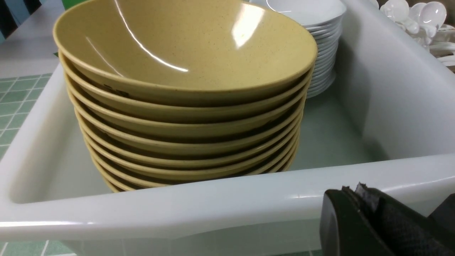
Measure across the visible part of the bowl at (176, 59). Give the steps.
Actual span: about 18.4 cm
Opposite edges: (63, 53), (316, 53)
Apparent span = 316 - 63 = 253 px
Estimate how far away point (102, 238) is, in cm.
20.3
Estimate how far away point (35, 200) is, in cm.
24.2
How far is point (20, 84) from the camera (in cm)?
59.3
